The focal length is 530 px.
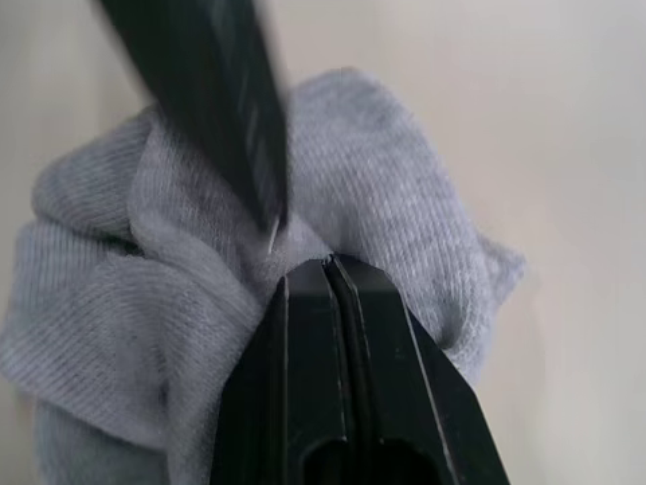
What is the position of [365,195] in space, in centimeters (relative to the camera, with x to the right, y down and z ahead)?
(0.8, -0.8, 9.6)

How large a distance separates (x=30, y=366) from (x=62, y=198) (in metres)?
0.034

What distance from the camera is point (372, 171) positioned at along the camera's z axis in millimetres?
98

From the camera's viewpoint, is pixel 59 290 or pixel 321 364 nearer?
pixel 321 364

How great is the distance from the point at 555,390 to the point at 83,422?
0.086 meters

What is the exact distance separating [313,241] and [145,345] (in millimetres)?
35

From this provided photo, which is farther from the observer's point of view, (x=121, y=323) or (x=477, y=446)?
(x=121, y=323)

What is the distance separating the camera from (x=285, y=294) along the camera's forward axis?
2.91 inches

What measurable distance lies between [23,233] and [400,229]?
0.074 meters

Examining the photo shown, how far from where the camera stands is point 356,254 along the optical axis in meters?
0.094

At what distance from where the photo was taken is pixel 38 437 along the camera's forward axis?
8.1 cm

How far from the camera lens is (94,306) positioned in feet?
0.283

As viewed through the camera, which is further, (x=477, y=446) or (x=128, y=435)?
(x=128, y=435)

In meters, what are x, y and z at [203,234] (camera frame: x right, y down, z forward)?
(-0.022, -0.001, 0.096)

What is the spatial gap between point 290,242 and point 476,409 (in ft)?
0.155

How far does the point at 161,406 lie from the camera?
8.2cm

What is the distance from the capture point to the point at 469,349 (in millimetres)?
90

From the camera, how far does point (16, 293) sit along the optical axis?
92 mm

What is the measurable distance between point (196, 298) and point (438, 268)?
4.1 centimetres

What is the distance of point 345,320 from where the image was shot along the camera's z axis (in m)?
0.071

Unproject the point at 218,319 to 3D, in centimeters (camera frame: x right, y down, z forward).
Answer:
(-1.7, 1.2, 8.4)
